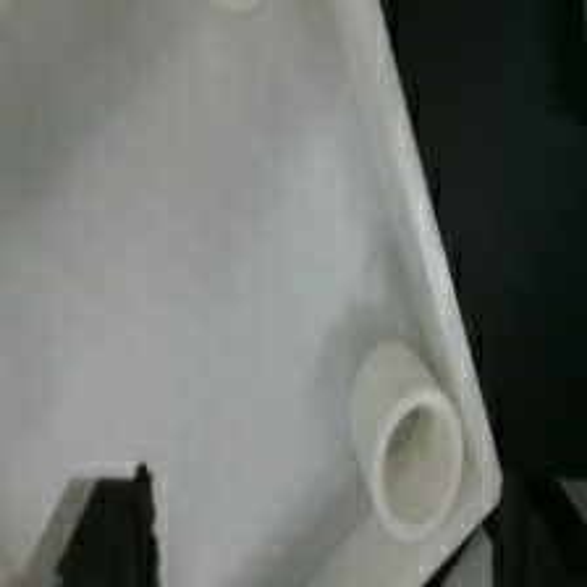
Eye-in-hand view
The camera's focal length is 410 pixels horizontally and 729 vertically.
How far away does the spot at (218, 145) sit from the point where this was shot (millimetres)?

Maybe 138 millimetres.

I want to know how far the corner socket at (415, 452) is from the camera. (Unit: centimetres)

Maybe 16.7 centimetres.

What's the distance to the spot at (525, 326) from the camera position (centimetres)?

About 17.3 centimetres.

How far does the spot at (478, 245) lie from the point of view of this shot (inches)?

Close to 6.4 inches.

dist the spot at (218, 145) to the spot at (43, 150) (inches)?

About 2.1 inches apart.

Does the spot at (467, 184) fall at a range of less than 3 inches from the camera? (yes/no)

no

